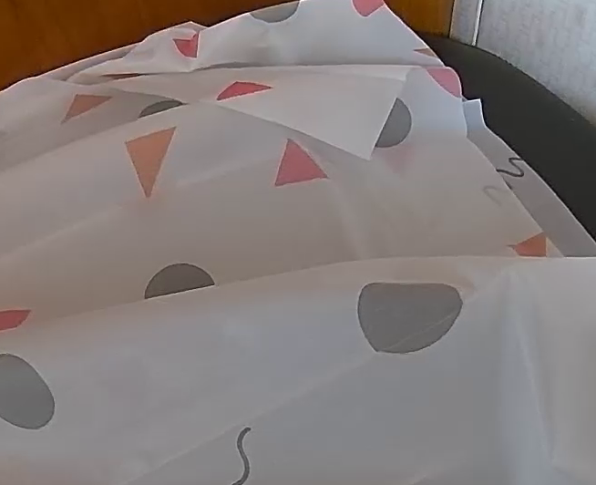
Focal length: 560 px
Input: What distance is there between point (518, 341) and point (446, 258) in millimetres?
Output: 35
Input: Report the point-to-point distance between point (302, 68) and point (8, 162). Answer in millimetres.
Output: 177
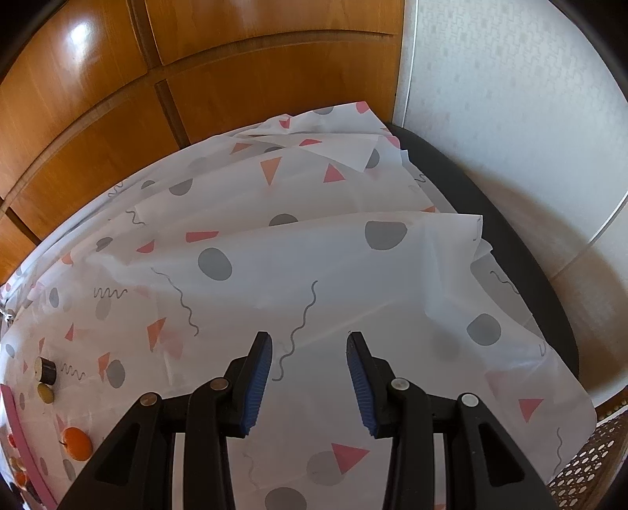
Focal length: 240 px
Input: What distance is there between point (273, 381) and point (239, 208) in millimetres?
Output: 179
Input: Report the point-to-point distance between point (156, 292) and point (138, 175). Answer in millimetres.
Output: 220
